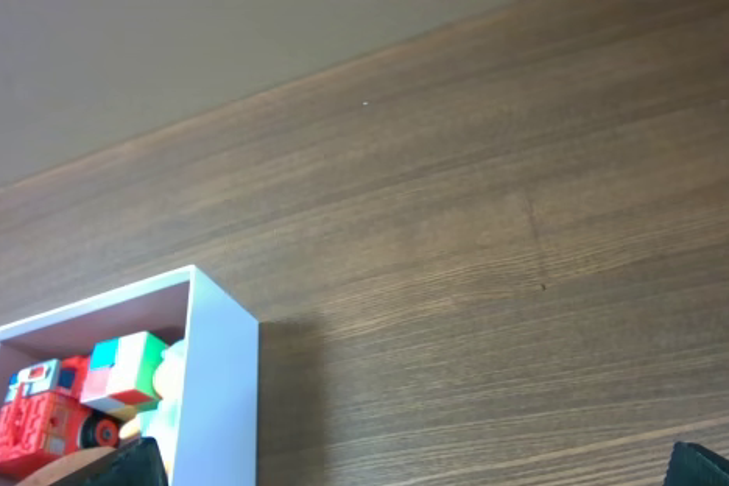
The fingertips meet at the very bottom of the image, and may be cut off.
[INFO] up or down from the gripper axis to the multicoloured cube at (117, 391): down
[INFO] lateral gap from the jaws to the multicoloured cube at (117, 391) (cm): left: 22.7
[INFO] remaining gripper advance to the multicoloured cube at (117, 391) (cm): 23.3
